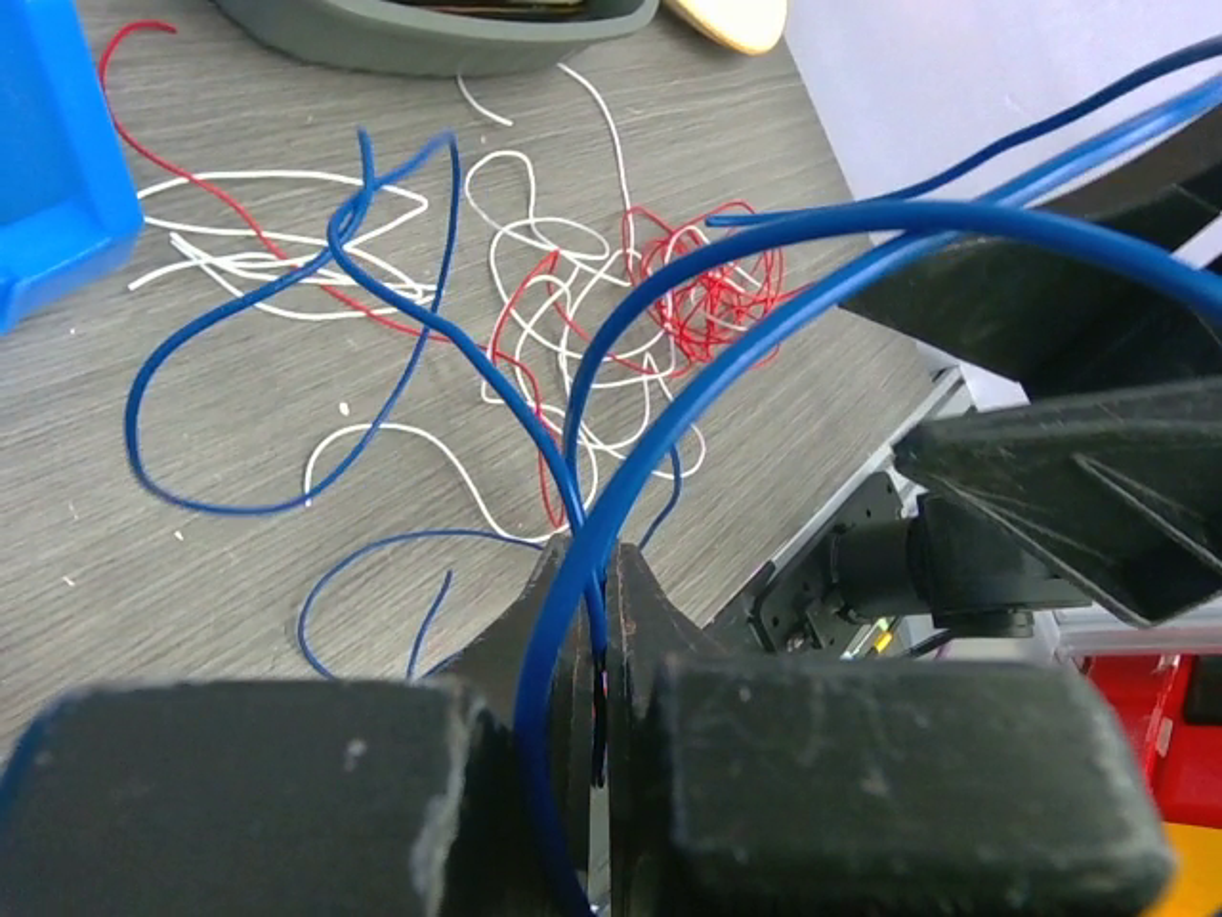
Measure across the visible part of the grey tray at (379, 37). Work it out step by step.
Real span ≈ 16.4 cm
Edges: (258, 38), (610, 38)
Span in pixels = 610 − 258 = 352 px
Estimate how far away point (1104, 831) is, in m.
0.030
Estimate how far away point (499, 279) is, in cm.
37.9
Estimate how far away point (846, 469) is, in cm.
55.2
